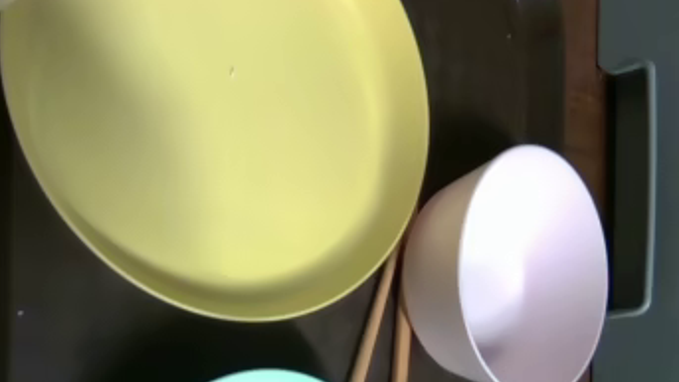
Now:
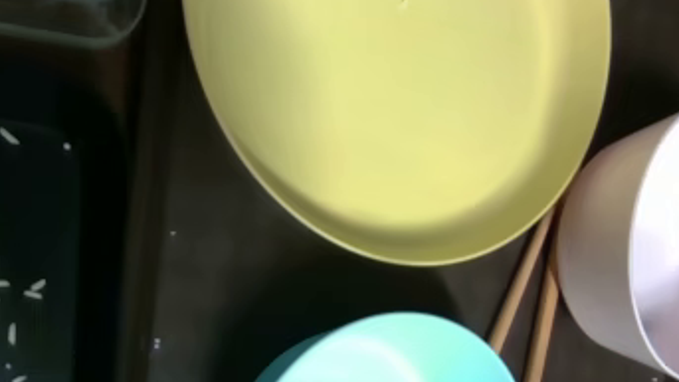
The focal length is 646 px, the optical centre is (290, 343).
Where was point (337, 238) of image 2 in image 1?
[187, 304]
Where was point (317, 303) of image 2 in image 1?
[176, 366]
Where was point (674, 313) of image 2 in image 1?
[517, 336]
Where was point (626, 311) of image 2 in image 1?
[466, 344]
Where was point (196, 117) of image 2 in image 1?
[34, 198]
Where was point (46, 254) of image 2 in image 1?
out of view
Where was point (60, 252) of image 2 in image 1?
out of view
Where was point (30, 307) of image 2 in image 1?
out of view
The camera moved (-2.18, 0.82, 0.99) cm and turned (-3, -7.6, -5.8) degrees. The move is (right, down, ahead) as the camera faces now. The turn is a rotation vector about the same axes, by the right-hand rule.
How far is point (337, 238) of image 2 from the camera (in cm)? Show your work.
In image 1: (187, 304)
Lens distortion: small
With the camera's turn undone = (187, 304) rotated by (3, 7.6, 5.8) degrees = (279, 265)
Disparity in x = 279 − 337 = -58 px
Pixels from centre = 279 − 290 = -11 px
Depth = (focal length × move right − pixels from centre × move ahead) / disparity = (646 × (-2.18) − (-11) × 0.99) / (-58) = (-1408.28 − (-10.89)) / (-58) = -1397.39 / (-58) = 24.1 cm
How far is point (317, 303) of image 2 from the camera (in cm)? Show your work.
In image 1: (176, 366)
Lens distortion: small
With the camera's turn undone = (176, 366) rotated by (3, 7.6, 5.8) degrees = (263, 325)
Disparity in x = 263 − 317 = -54 px
Pixels from centre = 263 − 290 = -27 px
Depth = (focal length × move right − pixels from centre × move ahead) / disparity = (646 × (-2.18) − (-27) × 0.99) / (-54) = (-1408.28 − (-26.73)) / (-54) = -1381.55 / (-54) = 25.6 cm
